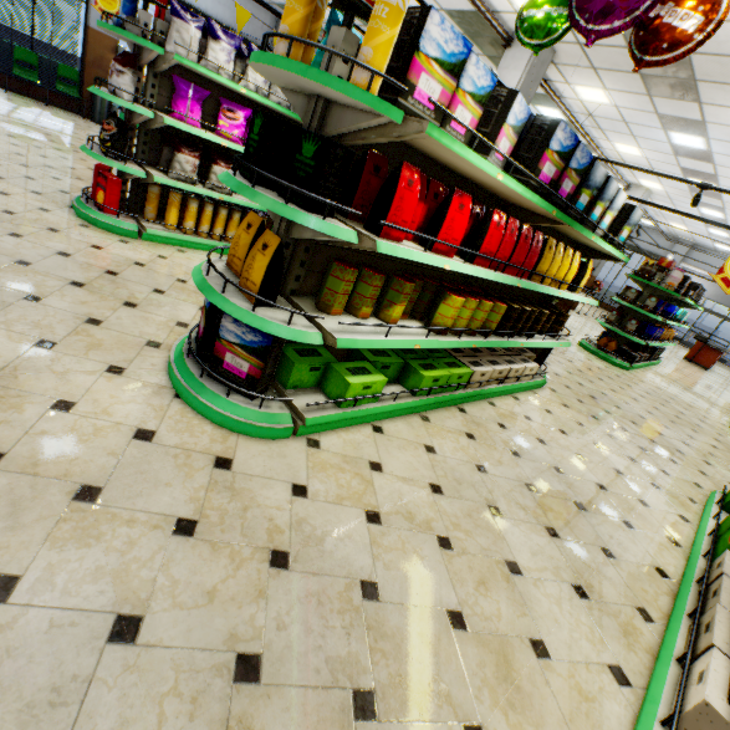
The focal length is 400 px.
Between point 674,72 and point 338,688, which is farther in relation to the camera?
point 674,72

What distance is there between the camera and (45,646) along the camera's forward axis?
4.08 ft

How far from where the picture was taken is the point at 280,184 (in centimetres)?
209

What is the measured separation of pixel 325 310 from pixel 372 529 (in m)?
1.35

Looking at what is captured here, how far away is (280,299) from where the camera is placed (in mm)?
2529

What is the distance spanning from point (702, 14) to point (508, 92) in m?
1.60

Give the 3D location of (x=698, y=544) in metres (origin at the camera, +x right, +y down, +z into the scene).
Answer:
(2.62, 1.41, 3.22)

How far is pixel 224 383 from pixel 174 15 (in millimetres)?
3952

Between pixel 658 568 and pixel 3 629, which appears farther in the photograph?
pixel 658 568

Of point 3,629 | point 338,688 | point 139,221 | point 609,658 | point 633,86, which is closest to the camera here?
point 3,629

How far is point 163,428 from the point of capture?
2.21m

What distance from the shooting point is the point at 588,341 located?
1011cm

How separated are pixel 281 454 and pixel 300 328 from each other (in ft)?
2.55

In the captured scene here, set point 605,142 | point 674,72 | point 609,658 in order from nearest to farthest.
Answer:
1. point 609,658
2. point 674,72
3. point 605,142

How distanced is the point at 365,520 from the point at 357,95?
6.92 feet

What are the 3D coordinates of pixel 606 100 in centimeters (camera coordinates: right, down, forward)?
(540, -595, 892)

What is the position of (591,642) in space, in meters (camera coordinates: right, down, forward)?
(1.17, 1.44, 2.12)

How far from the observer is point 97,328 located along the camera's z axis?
2.76 meters

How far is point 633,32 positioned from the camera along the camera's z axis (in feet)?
10.0

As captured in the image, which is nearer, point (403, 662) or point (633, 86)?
point (403, 662)

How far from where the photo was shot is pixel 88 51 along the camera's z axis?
1046cm

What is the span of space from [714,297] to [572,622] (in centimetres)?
2943

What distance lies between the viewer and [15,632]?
4.08 ft
